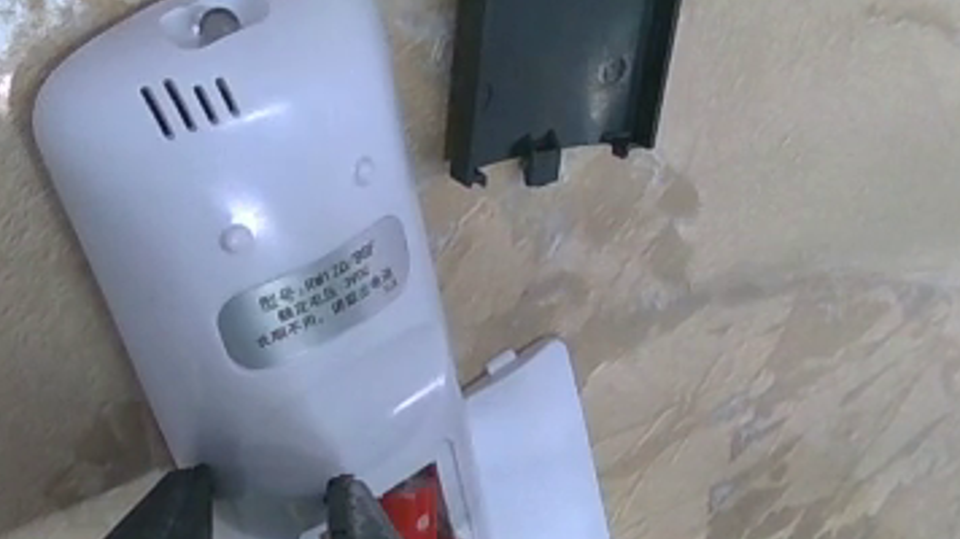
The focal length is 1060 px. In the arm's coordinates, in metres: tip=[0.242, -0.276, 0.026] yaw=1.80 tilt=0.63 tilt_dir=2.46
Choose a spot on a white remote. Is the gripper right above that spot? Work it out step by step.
White remote: pixel (254, 238)
Spot straight below the gripper: (266, 497)
Error right in the image ≈ -0.004 m
Error up in the image ≈ 0.042 m
Image right, in the arm's axes = (cos(yaw), sin(yaw)) = (cos(1.80), sin(1.80)) = (-0.227, 0.974)
Image up, in the arm's axes = (-sin(yaw), cos(yaw)) = (-0.974, -0.227)
Move = error right × image right + error up × image up = -0.004 × (-0.227, 0.974) + 0.042 × (-0.974, -0.227) = (-0.040, -0.013) m
Target = tip + move = (0.242, -0.276) + (-0.040, -0.013) = (0.202, -0.289) m
Distance to move = √((-0.040)² + (-0.013)²) = 0.042 m
Lined up (within 0.02 m)? 0.042 ≥ 0.02, so no
